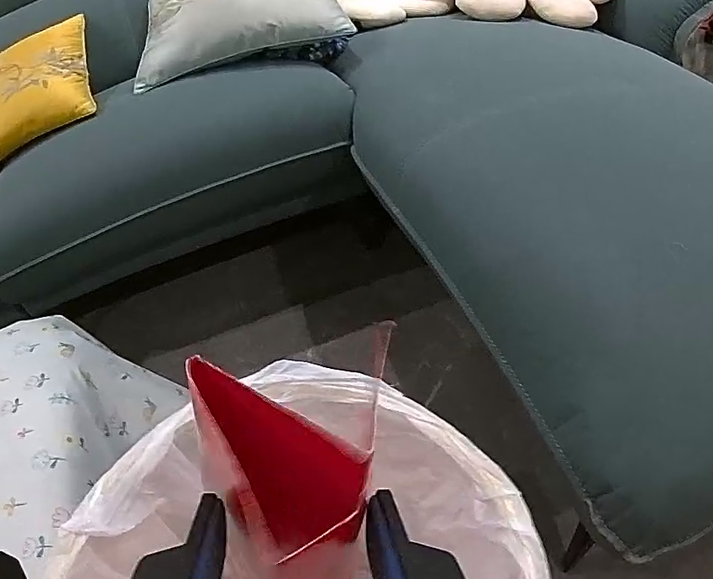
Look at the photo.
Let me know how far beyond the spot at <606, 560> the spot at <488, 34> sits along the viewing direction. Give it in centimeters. 34.8 centimeters
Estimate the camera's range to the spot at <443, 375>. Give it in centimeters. 87.9 centimeters
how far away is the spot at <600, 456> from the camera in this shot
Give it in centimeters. 38.6 centimeters
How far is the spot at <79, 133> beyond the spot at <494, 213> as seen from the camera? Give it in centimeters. 28.3 centimeters
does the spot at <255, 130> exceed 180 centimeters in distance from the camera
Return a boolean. False
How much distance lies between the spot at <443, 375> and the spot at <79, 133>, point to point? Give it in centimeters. 78.9 centimeters
